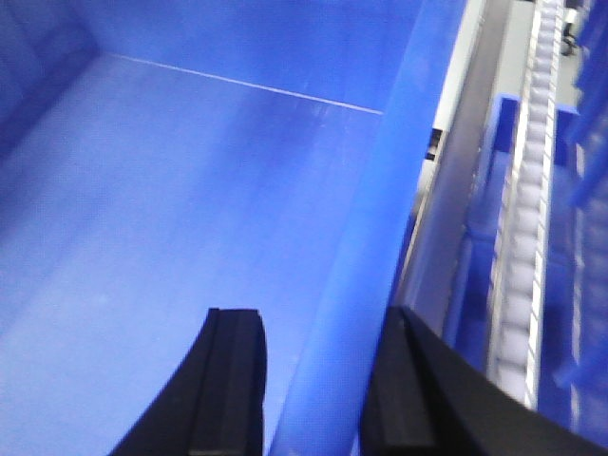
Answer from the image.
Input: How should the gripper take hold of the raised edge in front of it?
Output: Pinch it with one finger on each side
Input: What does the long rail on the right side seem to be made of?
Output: Metal
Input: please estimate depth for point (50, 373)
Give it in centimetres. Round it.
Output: Looks like 26 cm.
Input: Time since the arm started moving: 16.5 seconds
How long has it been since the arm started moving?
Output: It has been 16.5 seconds since the arm started moving.
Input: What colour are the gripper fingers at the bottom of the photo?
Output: Black
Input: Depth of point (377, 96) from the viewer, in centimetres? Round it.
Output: Point (377, 96) sits about 35 cm away.
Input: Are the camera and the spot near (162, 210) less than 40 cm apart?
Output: yes
